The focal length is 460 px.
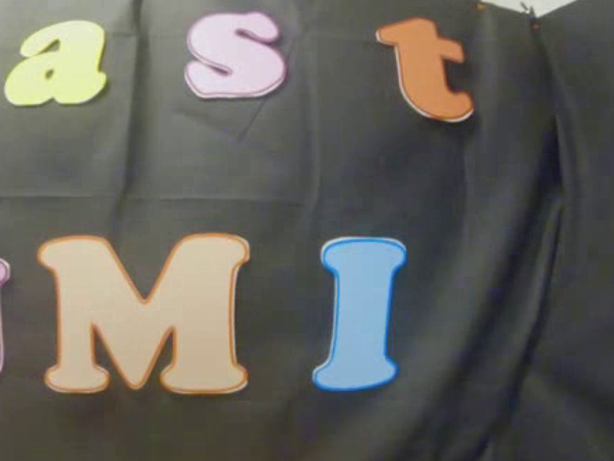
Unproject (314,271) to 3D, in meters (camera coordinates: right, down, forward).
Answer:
(0.014, 0.086, 0.842)

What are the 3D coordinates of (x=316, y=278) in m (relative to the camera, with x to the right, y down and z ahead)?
(0.020, 0.101, 0.841)

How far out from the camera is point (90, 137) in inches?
30.70

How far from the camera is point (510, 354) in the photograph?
887mm

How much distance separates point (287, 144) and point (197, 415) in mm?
612

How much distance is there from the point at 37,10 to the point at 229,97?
21.69 inches

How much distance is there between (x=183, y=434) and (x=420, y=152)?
80.6cm

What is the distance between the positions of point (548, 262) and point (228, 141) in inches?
29.50

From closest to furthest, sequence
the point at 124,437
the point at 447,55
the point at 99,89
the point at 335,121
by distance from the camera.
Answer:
the point at 124,437, the point at 99,89, the point at 335,121, the point at 447,55

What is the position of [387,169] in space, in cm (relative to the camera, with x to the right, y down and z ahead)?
(17.1, -14.3, 92.5)

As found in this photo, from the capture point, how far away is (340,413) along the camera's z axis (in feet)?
2.64

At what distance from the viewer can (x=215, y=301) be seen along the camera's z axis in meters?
0.78

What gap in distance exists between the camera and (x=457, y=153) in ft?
3.21

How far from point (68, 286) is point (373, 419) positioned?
655mm

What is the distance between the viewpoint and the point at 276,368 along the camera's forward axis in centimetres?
79.1

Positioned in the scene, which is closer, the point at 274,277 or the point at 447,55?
the point at 274,277

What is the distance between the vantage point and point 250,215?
83.4cm

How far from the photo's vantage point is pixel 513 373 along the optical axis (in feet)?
2.87

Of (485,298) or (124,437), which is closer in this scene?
(124,437)

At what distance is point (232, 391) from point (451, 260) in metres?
0.53

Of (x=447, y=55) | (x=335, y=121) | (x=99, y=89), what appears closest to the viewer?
(x=99, y=89)

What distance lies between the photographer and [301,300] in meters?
0.83

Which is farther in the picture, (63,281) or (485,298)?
(485,298)
